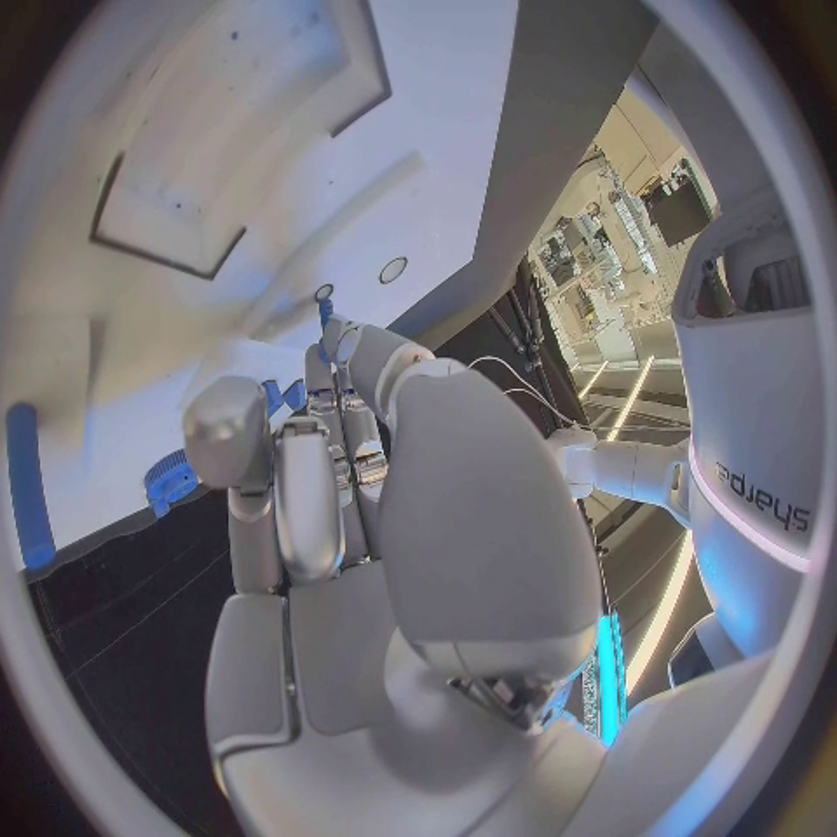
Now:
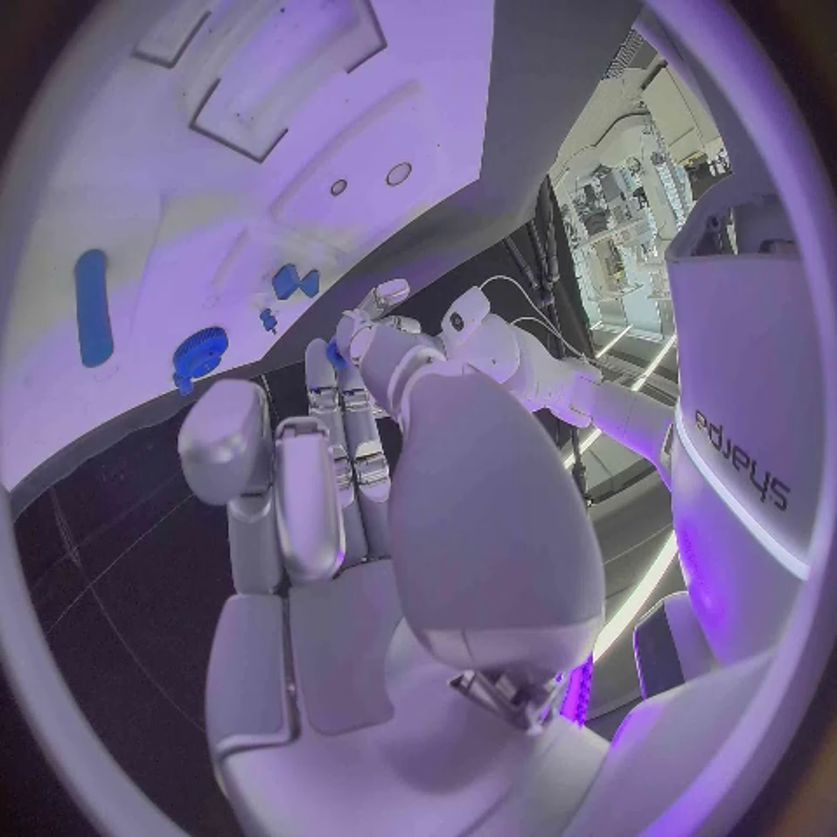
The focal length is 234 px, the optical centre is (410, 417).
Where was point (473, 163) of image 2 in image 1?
[467, 244]
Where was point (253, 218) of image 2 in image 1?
[219, 338]
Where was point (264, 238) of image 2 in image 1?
[235, 357]
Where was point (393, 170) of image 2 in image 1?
[387, 266]
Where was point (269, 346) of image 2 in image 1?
hidden
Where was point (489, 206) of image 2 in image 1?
[477, 284]
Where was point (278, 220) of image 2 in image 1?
[251, 337]
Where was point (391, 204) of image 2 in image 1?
[383, 302]
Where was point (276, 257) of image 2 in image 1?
[252, 375]
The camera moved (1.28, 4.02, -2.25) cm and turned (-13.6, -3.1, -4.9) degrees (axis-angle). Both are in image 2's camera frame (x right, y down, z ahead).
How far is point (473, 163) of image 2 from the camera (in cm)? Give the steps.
Match in image 1: (467, 244)
Lens distortion: too large to triangulate
Depth ≈ 17.6 cm
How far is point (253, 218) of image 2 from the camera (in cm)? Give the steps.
Match in image 1: (219, 338)
Lens distortion: too large to triangulate
Depth ≈ 10.8 cm
